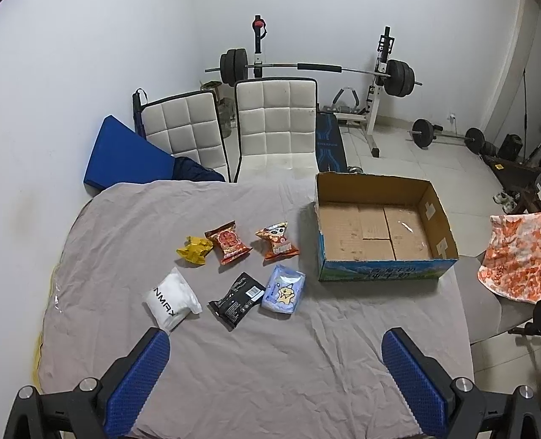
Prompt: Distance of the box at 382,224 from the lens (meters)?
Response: Its depth is about 0.671 m.

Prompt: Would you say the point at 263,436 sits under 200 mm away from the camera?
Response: No.

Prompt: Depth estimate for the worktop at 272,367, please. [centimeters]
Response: 45.8 cm from the camera.

